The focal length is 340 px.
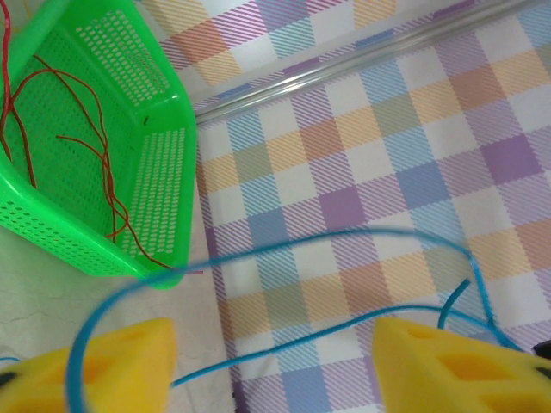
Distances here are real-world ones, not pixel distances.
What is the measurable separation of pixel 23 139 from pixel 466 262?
73.9cm

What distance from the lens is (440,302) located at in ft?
2.17

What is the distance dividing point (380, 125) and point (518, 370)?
0.77 metres

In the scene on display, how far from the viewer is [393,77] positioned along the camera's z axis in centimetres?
78.4

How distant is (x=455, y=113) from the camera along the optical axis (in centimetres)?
73.0

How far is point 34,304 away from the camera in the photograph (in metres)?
0.31

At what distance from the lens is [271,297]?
752 mm

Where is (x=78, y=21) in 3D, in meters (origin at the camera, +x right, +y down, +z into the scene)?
(-0.258, -0.251, 0.450)

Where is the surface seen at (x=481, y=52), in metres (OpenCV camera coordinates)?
(0.467, -0.343, 0.740)

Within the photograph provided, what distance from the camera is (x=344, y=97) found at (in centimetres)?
80.8

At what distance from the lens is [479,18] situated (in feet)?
2.41

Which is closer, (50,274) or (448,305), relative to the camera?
(50,274)

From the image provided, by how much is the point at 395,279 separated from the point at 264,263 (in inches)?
11.12

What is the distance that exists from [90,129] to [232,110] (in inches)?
17.84

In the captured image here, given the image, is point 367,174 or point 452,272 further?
point 367,174

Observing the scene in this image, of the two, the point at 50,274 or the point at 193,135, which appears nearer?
the point at 50,274

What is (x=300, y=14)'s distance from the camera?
65.8 centimetres

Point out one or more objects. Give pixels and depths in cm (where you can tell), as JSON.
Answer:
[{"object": "blue cable", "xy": [370, 231]}, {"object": "green basket", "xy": [164, 173], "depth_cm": 50.2}]
